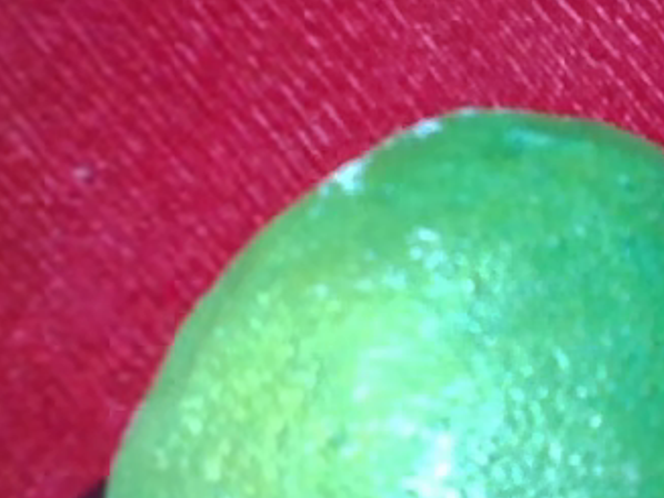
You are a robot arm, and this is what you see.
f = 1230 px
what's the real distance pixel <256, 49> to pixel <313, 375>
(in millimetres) 79 millimetres
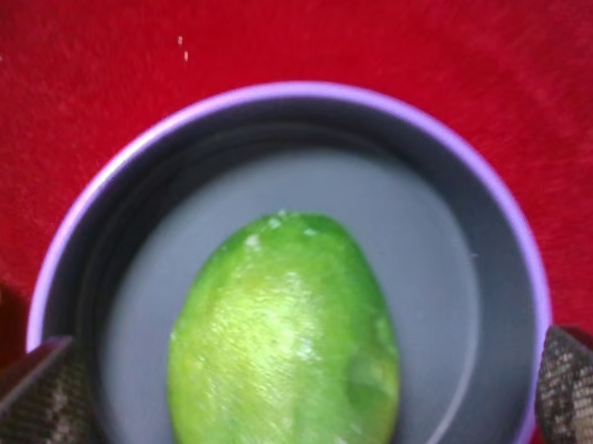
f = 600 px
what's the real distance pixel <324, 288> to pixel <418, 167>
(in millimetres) 68 millimetres
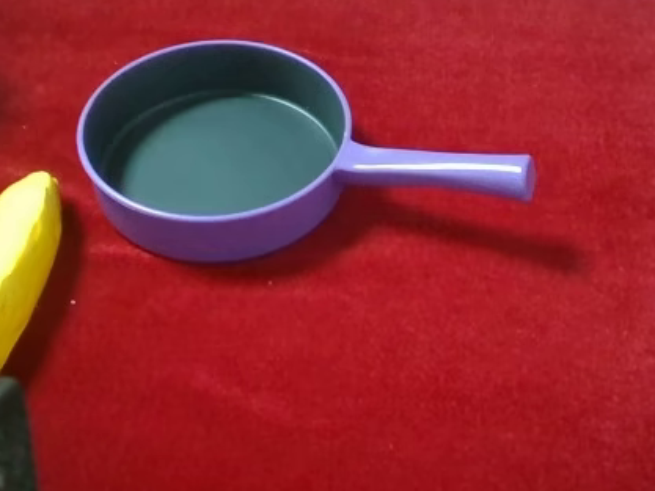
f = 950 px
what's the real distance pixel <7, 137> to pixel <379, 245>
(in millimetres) 229 millimetres
